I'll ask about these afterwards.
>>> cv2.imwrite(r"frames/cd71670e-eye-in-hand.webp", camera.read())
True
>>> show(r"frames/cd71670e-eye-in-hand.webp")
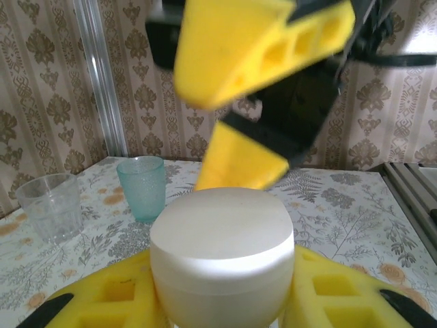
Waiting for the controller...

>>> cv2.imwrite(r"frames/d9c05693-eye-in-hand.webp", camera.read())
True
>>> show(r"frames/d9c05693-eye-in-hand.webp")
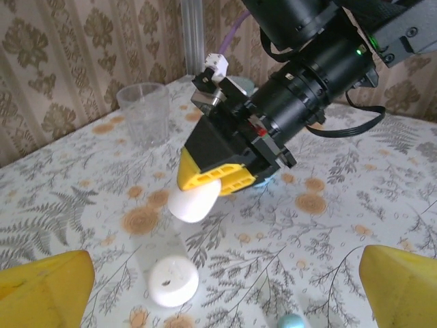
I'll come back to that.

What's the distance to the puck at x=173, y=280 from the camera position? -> 24.5 centimetres
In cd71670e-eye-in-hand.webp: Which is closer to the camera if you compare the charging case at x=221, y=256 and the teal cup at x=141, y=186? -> The charging case
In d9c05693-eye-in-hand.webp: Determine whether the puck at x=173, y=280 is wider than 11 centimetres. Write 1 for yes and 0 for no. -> 0
